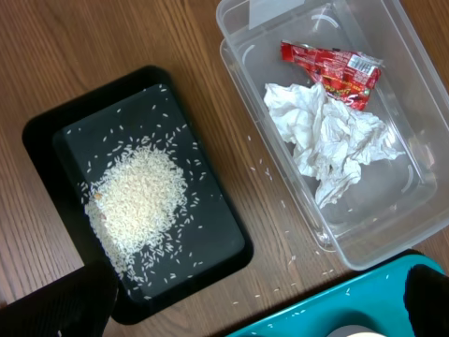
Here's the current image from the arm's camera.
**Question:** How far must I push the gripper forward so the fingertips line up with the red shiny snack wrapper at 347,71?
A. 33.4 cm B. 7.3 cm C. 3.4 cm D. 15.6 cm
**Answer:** A. 33.4 cm

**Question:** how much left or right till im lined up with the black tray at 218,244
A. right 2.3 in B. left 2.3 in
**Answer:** B. left 2.3 in

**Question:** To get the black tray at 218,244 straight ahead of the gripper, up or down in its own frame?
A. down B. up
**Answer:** A. down

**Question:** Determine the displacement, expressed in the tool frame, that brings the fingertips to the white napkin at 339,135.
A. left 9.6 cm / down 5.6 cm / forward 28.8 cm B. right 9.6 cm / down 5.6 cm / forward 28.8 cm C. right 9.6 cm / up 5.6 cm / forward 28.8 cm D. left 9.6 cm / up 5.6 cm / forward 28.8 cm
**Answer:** B. right 9.6 cm / down 5.6 cm / forward 28.8 cm

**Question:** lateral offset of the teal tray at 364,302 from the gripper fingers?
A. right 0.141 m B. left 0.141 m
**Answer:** A. right 0.141 m

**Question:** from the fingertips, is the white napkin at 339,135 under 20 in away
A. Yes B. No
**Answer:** A. Yes

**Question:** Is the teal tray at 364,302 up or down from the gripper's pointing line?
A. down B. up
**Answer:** A. down

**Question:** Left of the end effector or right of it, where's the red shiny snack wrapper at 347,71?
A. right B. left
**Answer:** A. right

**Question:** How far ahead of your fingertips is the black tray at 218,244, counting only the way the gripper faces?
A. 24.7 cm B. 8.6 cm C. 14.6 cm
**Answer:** A. 24.7 cm

